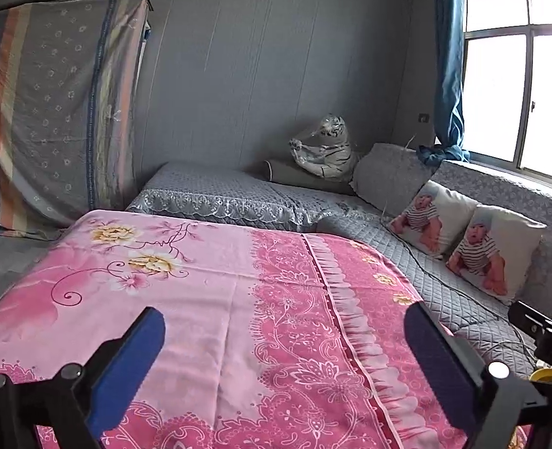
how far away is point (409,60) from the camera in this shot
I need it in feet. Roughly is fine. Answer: approx. 8 ft
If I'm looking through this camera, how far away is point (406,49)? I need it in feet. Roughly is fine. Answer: approx. 8 ft
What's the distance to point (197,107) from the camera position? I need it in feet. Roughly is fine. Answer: approx. 7 ft
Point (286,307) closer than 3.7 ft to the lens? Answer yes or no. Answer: yes
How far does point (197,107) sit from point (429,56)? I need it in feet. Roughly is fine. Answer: approx. 7 ft
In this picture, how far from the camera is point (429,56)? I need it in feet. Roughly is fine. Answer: approx. 7 ft
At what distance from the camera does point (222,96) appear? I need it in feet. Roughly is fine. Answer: approx. 7 ft
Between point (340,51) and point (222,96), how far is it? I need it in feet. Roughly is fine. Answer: approx. 4 ft
